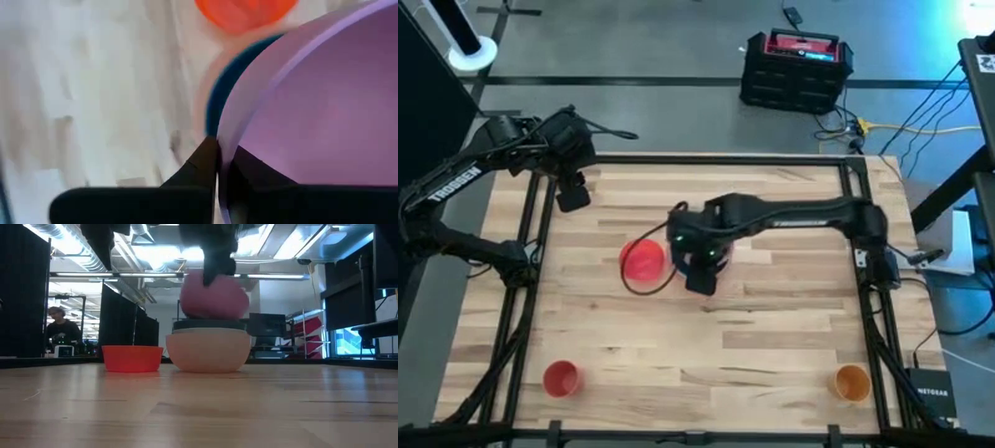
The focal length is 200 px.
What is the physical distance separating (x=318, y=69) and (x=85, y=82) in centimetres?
27.6

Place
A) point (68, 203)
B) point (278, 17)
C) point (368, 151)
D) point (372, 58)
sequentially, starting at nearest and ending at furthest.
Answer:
point (68, 203), point (372, 58), point (368, 151), point (278, 17)

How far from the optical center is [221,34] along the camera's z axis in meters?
0.25

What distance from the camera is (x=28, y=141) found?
0.969 ft

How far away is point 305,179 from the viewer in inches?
5.42

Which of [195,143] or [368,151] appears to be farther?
[195,143]

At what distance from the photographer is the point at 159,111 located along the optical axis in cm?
26.8

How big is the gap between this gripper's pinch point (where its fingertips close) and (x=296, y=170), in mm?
65

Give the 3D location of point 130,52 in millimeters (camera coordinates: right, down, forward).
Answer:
(-89, -79, 264)

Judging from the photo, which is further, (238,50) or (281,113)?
(238,50)

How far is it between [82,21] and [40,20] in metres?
0.06

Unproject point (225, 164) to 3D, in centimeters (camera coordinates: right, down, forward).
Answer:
(1.1, 2.0, 8.0)

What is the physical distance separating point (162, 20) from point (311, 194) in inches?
10.41

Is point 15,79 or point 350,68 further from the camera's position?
point 15,79

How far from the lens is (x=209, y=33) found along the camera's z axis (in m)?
0.25

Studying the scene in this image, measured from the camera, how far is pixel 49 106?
28.4 centimetres

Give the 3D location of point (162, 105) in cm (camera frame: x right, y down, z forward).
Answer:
(-4.7, -1.0, 26.6)

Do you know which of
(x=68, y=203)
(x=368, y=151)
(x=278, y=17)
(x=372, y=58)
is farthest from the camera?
(x=278, y=17)

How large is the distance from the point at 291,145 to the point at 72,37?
0.30 meters

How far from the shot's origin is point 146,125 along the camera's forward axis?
0.892ft

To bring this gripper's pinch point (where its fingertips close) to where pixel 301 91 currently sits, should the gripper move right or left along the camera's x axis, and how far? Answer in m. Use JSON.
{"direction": "right", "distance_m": 0.050}

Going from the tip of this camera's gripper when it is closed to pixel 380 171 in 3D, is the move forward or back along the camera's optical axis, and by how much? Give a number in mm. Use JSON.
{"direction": "forward", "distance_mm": 24}

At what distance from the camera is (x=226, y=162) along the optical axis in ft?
0.26

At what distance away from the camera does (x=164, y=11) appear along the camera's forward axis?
9.98 inches

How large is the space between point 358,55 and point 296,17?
0.524 feet

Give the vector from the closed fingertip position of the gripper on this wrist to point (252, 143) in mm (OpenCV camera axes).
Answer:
(22, 0, 13)

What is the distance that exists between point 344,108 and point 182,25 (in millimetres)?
201
